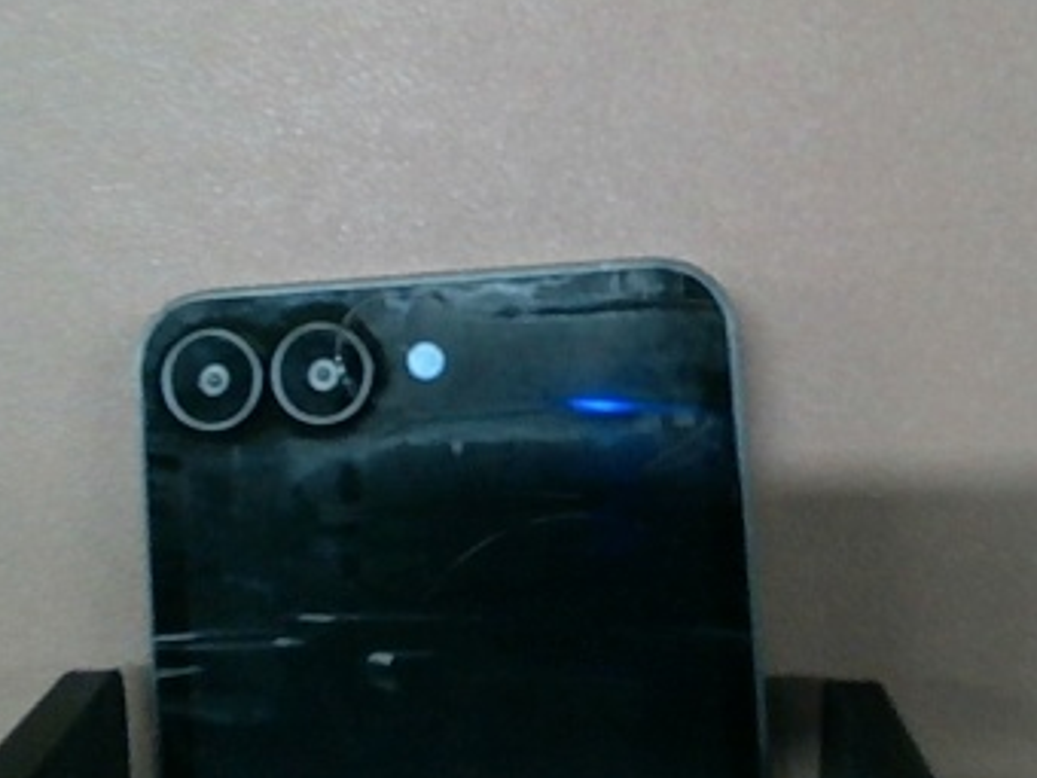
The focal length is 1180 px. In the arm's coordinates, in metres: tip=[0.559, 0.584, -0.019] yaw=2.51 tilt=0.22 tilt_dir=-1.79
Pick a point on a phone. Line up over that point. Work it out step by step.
Phone: at (465, 703)
Going straight down, the gripper lands at: (485, 709)
Offset right in the picture ≈ 0.002 m
Offset up in the picture ≈ 0.009 m
Picture right, in the arm's axes = (cos(yaw), sin(yaw)) = (cos(2.51), sin(2.51)) = (-0.807, 0.590)
Picture up, in the arm's axes = (-sin(yaw), cos(yaw)) = (-0.590, -0.807)
Move = offset right * picture right + offset up * picture up = 0.002 * (-0.807, 0.590) + 0.009 * (-0.590, -0.807) = (-0.007, -0.006) m
Target = tip + move = (0.559, 0.584) + (-0.007, -0.006) = (0.552, 0.578) m
Distance to move = sqrt((-0.007)^2 + (-0.006)^2) = 0.009 m
Lined up already (within 0.02 m)? 0.009 < 0.02, so yes
